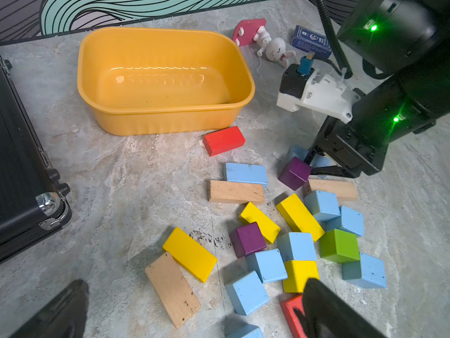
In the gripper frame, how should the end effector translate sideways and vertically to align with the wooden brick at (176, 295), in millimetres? left by 18 millimetres and down by 115 millimetres
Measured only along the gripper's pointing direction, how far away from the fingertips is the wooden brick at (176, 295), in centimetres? about 7.2 centimetres
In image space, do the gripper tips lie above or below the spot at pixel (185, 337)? above
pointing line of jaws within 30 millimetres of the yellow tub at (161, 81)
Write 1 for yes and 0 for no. 0
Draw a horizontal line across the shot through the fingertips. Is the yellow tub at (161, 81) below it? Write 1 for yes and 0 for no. 0
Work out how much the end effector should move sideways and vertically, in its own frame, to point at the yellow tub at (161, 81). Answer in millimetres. left by 59 millimetres and up by 36 millimetres
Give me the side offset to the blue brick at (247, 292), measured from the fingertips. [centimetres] right by 5.4 centimetres
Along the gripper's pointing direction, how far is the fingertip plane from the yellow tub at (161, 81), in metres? about 0.340 metres
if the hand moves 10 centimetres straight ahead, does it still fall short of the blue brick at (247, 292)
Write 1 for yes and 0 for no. 0
